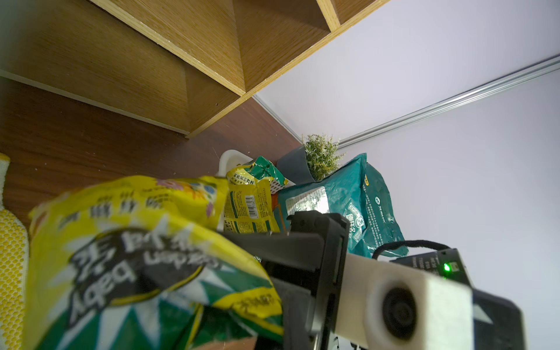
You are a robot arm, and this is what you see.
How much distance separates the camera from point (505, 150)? ~0.658 metres
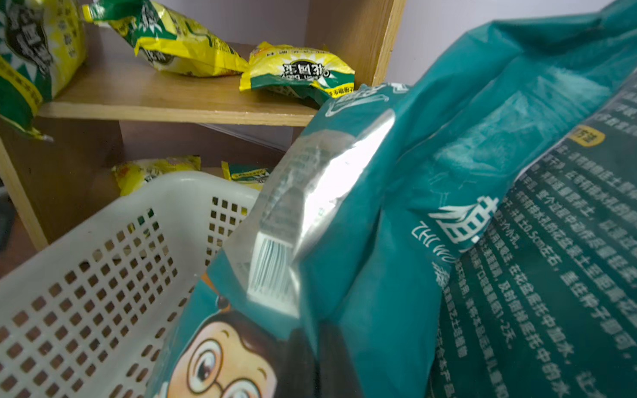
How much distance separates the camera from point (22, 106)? ~0.187 metres
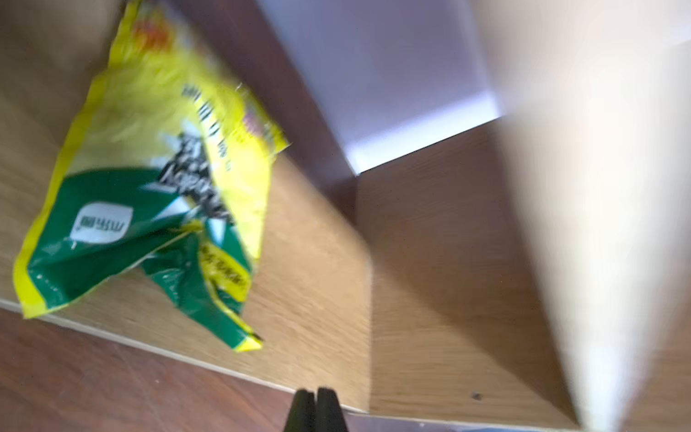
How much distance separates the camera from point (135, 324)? ~0.127 metres
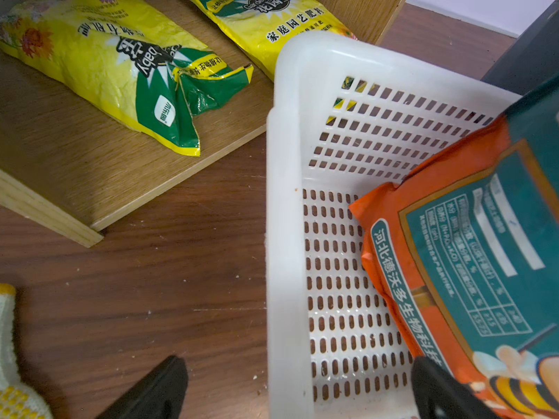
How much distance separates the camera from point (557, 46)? ~0.252 metres
